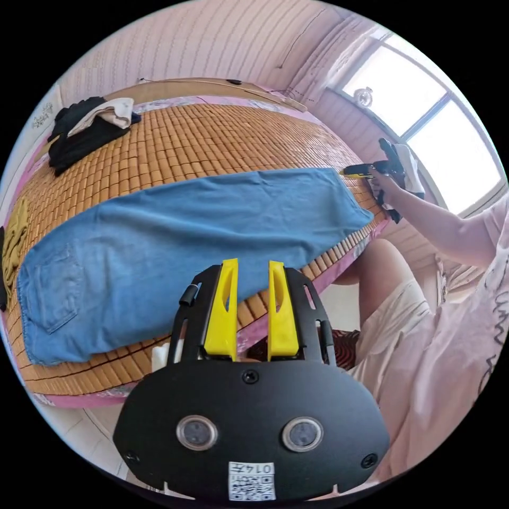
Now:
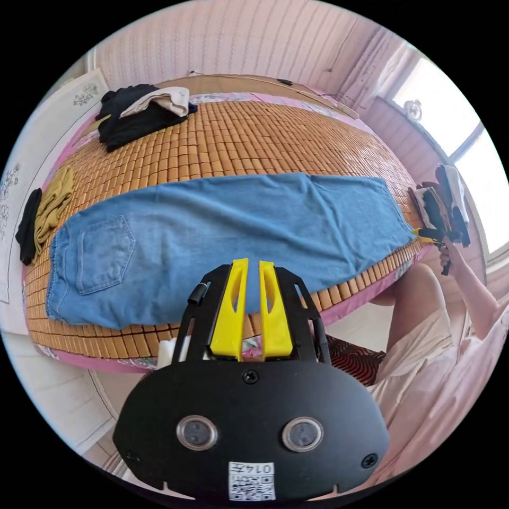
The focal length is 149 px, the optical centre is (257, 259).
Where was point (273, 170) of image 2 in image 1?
[214, 171]
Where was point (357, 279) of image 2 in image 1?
[312, 266]
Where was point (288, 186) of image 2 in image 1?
[229, 187]
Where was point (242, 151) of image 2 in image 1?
[182, 156]
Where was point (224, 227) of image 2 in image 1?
[162, 239]
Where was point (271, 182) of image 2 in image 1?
[210, 184]
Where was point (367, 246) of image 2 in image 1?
[319, 234]
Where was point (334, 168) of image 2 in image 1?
[279, 161]
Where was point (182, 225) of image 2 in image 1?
[122, 243]
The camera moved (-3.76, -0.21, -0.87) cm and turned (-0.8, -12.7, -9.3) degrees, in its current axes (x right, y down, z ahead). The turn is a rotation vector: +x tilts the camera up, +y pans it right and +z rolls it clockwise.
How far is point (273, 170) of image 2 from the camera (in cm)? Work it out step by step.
Same point in image 1: (214, 171)
Lens distortion: too large to triangulate
Depth by eye ≈ 32.2 cm
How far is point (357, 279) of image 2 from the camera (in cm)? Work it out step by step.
Same point in image 1: (312, 266)
Lens distortion: too large to triangulate
Depth by eye ≈ 27.3 cm
